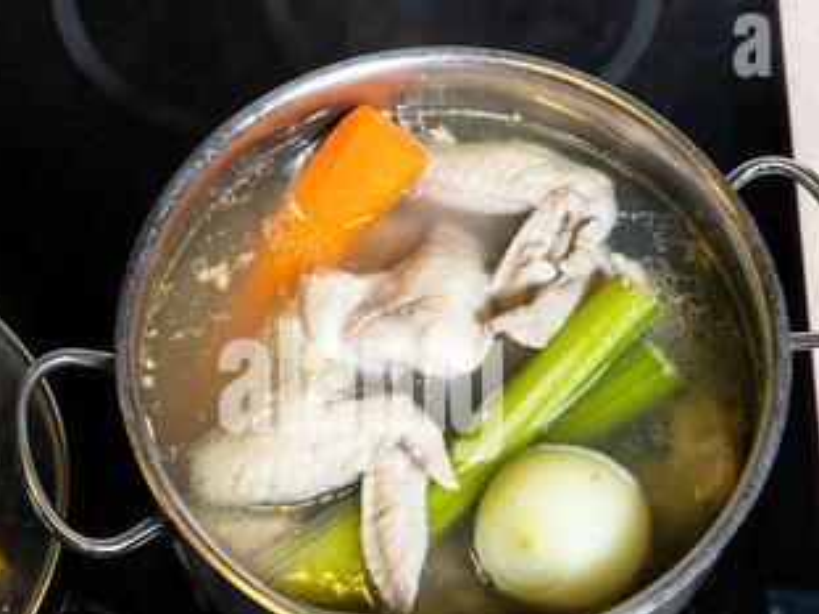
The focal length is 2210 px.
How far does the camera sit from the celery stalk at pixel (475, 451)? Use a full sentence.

The camera sees the celery stalk at pixel (475, 451) at a depth of 79.2 cm.

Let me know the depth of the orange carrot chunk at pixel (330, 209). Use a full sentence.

The orange carrot chunk at pixel (330, 209) appears at a camera distance of 84.2 cm.

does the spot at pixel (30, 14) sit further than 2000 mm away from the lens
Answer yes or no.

no

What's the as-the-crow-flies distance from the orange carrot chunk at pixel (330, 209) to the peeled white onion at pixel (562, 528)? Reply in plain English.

Straight-line distance, the orange carrot chunk at pixel (330, 209) to the peeled white onion at pixel (562, 528): 16.2 cm.

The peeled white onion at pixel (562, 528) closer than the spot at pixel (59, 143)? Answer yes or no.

yes

